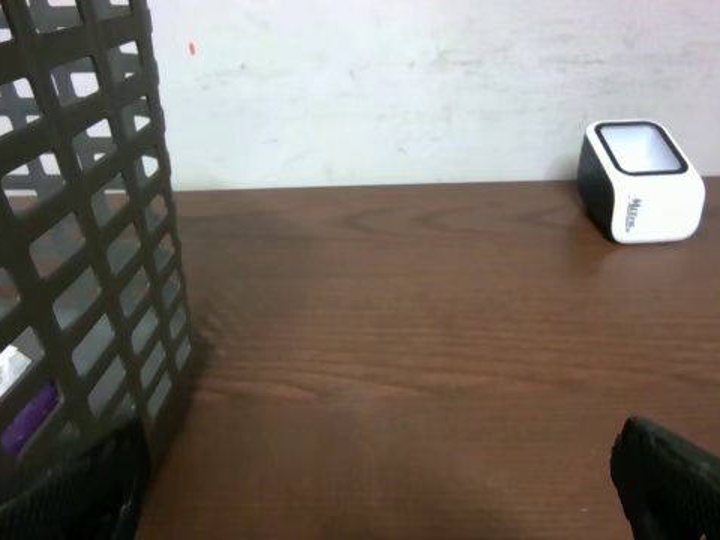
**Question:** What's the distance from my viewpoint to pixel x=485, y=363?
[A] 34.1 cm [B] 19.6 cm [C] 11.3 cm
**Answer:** [A]

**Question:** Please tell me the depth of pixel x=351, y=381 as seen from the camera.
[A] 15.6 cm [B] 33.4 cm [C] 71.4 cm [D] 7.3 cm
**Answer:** [B]

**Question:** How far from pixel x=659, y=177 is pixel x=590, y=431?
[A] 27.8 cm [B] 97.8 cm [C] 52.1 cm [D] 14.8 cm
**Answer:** [A]

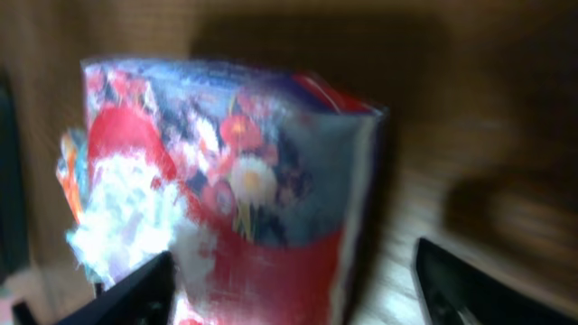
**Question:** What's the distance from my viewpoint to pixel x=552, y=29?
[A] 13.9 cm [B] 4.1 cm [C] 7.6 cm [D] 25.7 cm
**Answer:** [C]

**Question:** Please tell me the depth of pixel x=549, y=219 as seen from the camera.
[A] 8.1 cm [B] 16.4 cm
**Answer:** [A]

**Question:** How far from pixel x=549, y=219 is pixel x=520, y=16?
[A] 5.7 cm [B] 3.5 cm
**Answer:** [A]

